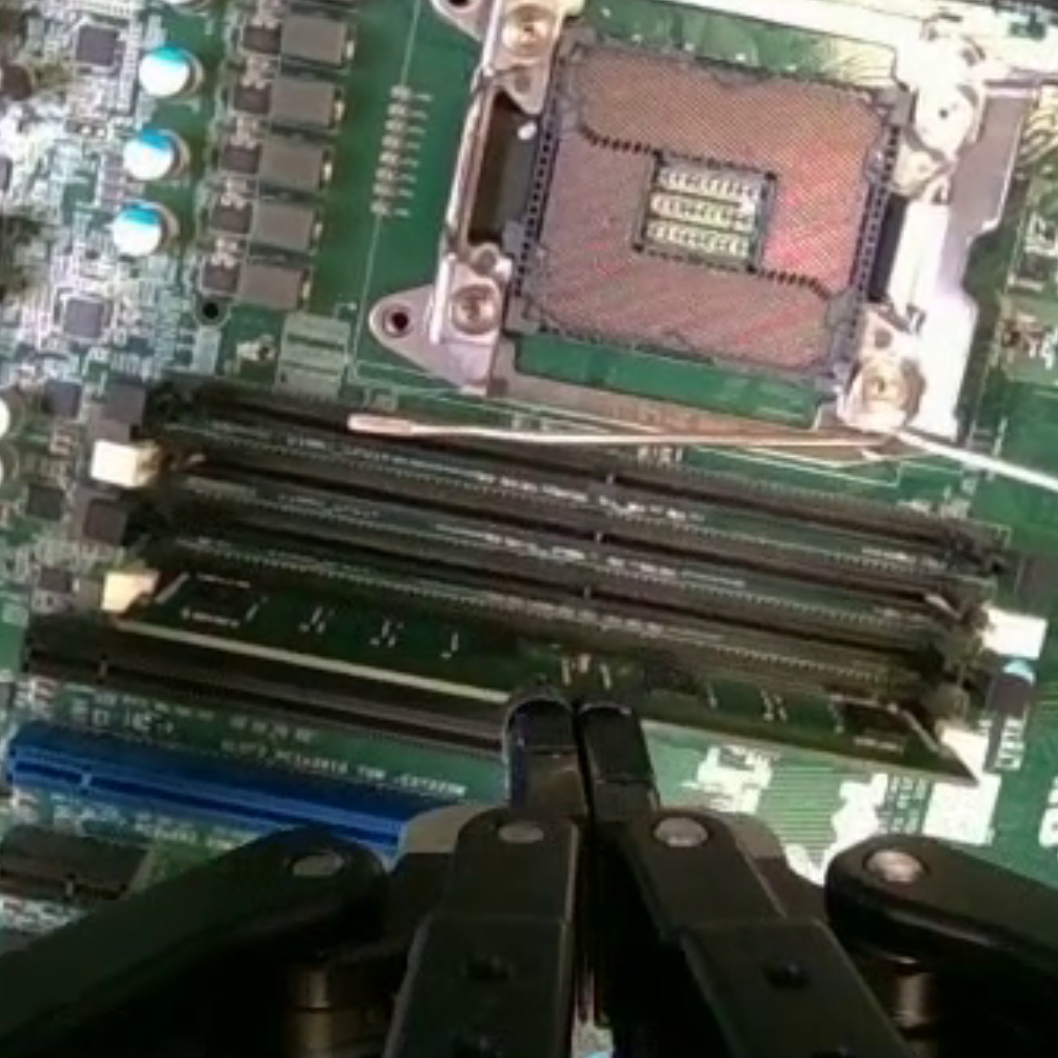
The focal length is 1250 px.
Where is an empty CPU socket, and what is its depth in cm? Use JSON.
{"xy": [699, 206], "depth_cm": 20.9}
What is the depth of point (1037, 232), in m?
0.210
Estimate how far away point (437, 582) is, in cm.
21.7
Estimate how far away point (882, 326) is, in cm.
20.9
